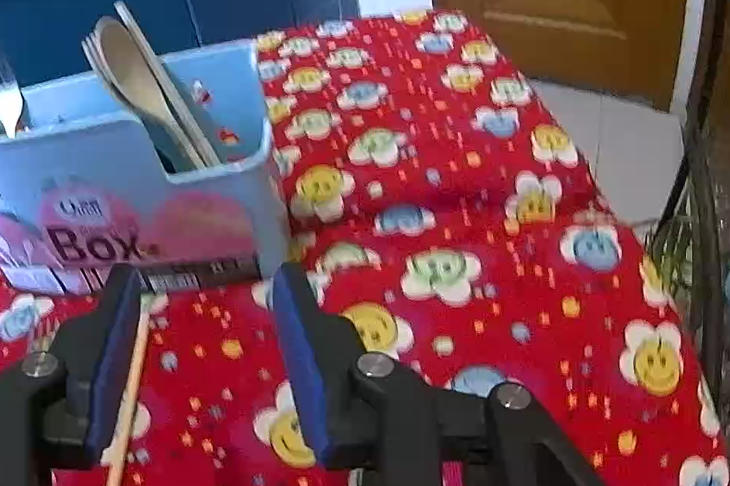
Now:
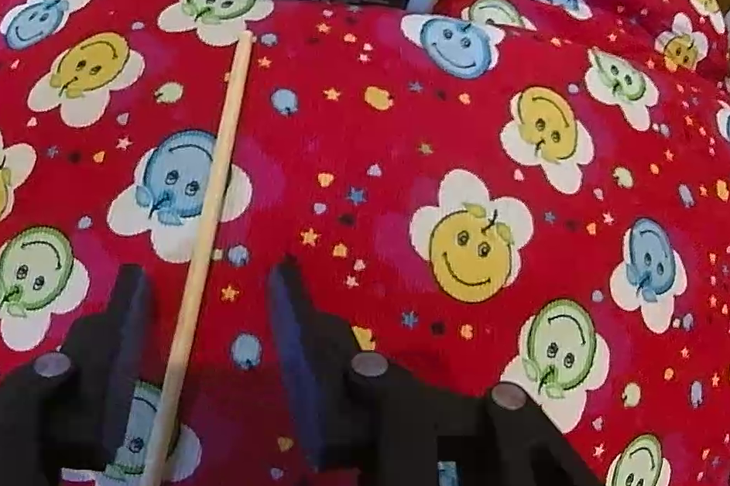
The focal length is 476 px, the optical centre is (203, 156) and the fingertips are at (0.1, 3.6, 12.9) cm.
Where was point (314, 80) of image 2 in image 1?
[189, 345]
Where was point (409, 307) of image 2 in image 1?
[258, 473]
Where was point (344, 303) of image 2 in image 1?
[212, 476]
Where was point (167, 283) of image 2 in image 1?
[100, 477]
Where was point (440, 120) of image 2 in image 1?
[275, 352]
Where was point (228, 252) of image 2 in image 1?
[136, 455]
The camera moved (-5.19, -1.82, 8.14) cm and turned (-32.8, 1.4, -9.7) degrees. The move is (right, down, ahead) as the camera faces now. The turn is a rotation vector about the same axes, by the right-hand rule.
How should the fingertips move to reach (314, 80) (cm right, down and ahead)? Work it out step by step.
Same point in image 1: (189, 345)
Lens distortion: small
With the camera's turn undone = (189, 345) rotated by (32.8, -1.4, 9.7) degrees = (171, 58)
Disparity in x = 171 − 314 = -143 px
Pixels from centre = 171 − 203 = -32 px
Depth = (focal length × move right − pixels from centre × move ahead) ÷ disparity = (476 × (-5.19) − (-32) × 8.14) ÷ (-143) = (-2470.44 − (-260.48)) ÷ (-143) = -2209.96 ÷ (-143) = 15.5 cm
Right of the camera ≈ 3.7 cm
Down from the camera ≈ -2.6 cm
Offset = (right, down, depth) − fingertips = (3.7, -2.6, 15.5) − (0.1, 3.6, 12.9) = (3.6, -6.2, 2.6) cm
Between the fingers? no
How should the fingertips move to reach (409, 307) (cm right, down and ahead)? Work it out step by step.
Same point in image 1: (258, 473)
Lens distortion: too large to triangulate
Estimated depth ≈ 11.4 cm
Right of the camera ≈ 5.5 cm
Down from the camera ≈ 4.0 cm
Offset = (right, down, depth) − fingertips = (5.5, 4.0, 11.4) − (0.1, 3.6, 12.9) = (5.4, 0.4, -1.5) cm
Between the fingers? no
